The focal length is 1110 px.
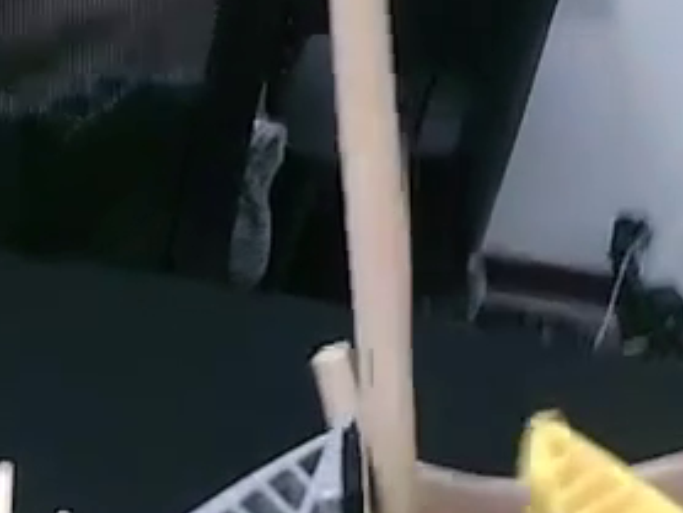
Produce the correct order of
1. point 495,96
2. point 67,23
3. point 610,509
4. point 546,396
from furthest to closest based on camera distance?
point 495,96 > point 67,23 > point 546,396 > point 610,509

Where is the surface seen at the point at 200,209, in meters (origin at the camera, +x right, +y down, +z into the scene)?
(-0.094, -0.031, 0.756)

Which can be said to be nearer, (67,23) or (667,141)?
(67,23)

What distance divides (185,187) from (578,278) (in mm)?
1093

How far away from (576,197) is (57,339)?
4.544 ft

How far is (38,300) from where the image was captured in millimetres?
450

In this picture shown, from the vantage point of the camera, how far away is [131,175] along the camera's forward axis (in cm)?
72.2

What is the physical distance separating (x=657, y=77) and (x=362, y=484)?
5.185 ft

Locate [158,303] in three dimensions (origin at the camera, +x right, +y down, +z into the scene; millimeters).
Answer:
(-74, 19, 463)

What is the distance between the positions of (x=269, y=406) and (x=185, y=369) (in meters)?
0.036

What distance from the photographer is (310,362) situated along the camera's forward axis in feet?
1.480

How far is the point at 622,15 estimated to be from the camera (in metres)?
1.597

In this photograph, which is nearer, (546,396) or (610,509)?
(610,509)

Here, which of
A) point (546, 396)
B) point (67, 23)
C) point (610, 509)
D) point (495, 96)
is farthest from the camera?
point (495, 96)

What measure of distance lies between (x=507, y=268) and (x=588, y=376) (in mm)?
1292

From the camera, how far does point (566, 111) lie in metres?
1.684

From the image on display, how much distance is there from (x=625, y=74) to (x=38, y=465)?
1396mm

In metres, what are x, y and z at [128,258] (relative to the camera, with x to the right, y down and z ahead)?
(-0.141, 0.002, 0.755)

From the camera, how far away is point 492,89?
1.626m

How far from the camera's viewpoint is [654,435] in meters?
0.454

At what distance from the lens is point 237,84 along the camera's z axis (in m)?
0.710

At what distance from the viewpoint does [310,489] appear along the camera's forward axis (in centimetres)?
11.7
